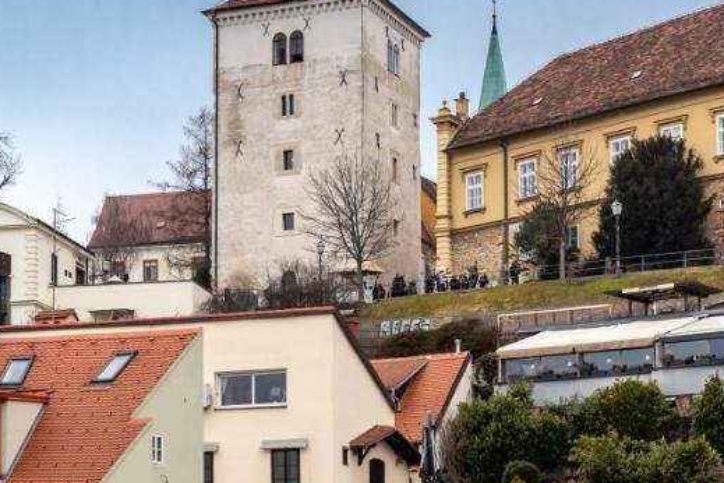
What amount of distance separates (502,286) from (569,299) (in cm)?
676

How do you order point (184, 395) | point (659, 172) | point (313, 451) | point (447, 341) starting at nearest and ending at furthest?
1. point (184, 395)
2. point (313, 451)
3. point (447, 341)
4. point (659, 172)

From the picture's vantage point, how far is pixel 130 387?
3511 cm

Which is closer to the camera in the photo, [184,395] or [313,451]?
[184,395]

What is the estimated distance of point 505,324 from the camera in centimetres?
6251

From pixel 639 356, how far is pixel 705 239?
24.7 meters

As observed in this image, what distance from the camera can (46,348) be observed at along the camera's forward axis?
123ft

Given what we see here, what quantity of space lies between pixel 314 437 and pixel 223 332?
3614mm

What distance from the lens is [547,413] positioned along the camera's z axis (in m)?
48.5

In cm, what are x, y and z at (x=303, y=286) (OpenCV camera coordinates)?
(-246, 190, 7841)

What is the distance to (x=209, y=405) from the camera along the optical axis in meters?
46.1

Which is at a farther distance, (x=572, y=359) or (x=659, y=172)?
(x=659, y=172)

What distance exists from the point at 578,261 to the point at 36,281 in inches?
914

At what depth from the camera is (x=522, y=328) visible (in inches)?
2394

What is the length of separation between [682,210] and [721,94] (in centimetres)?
594

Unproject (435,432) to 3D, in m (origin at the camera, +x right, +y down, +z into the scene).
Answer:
(1.96, 5.05, 49.52)

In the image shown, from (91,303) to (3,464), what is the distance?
33.3m

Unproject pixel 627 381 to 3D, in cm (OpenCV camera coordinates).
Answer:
(685, 363, 4858)

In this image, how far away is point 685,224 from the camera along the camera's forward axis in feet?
245

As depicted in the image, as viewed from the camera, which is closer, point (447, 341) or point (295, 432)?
point (295, 432)

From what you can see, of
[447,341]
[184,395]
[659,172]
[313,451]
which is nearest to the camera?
[184,395]

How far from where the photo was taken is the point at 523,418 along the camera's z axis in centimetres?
4839

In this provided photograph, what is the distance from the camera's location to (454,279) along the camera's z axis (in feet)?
262
